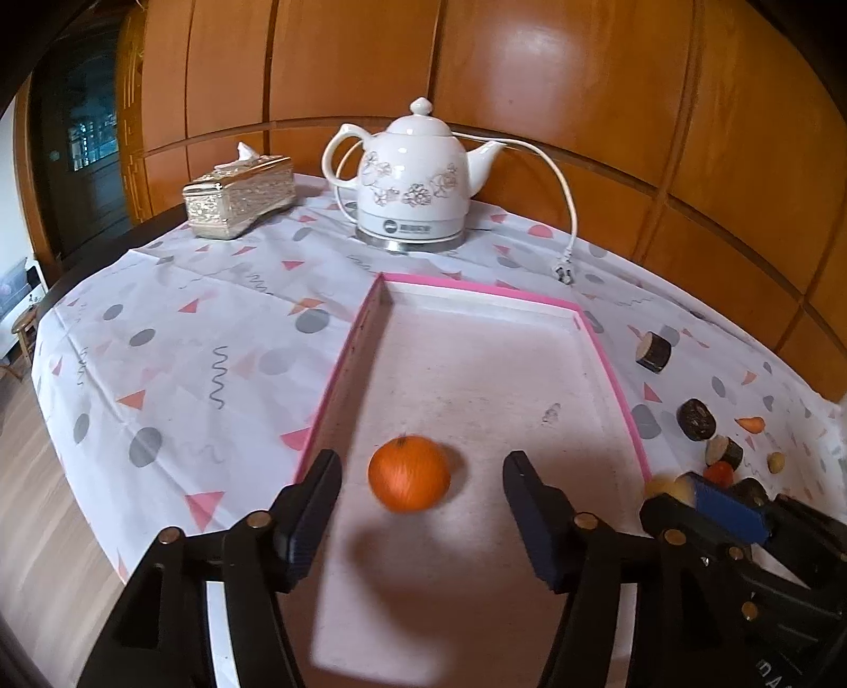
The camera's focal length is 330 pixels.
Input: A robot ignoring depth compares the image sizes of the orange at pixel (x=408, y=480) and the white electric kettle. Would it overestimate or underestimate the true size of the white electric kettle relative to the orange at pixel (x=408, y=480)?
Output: underestimate
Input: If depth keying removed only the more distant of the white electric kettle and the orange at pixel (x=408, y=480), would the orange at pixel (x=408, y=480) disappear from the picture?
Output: no
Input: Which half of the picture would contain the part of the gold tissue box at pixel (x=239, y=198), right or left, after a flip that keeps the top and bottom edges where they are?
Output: right
